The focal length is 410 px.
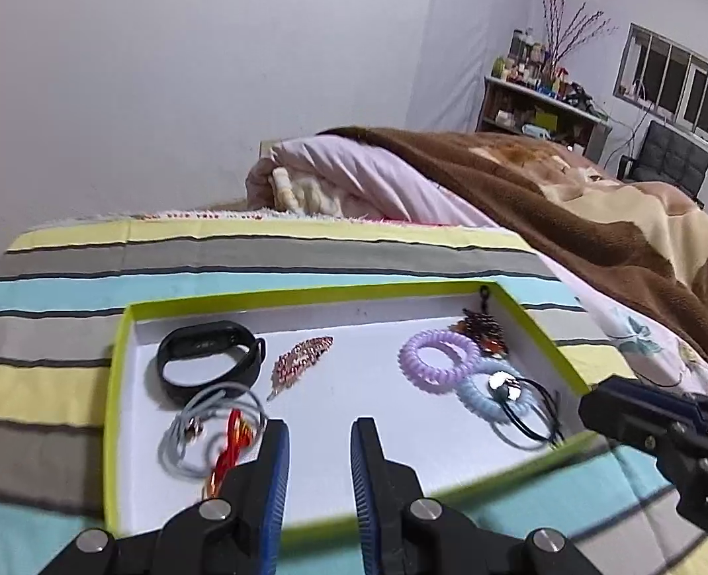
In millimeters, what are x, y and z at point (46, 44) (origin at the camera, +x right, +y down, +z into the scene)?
(-759, -662, 680)

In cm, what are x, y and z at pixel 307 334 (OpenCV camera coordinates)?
(-3.2, 3.2, 27.3)

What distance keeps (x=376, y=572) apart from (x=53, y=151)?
1.226 meters

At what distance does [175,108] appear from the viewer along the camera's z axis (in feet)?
3.494

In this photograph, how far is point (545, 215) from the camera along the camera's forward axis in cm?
65.3

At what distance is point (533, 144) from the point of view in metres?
1.203

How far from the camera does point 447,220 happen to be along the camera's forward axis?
0.568 metres

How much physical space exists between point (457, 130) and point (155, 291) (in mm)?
2248

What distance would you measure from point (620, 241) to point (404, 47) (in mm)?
1372

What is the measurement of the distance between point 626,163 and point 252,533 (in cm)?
258.6

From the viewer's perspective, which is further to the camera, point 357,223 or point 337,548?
point 357,223

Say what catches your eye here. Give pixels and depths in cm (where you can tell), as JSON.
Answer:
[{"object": "red-orange charm", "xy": [235, 441], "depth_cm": 18.0}, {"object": "pink chain", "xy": [301, 359]}, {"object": "black wristband", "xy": [208, 358], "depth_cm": 23.9}, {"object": "black elastic", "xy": [532, 424], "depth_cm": 24.0}, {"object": "dark bead bracelet", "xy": [483, 329]}, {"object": "purple coil tie", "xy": [440, 359]}]

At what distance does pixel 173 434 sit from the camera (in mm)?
179

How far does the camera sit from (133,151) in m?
1.041

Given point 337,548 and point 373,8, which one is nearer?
point 337,548

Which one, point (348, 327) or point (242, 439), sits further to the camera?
point (348, 327)

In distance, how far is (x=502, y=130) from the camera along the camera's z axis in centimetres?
222.7

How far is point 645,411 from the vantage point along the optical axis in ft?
0.411
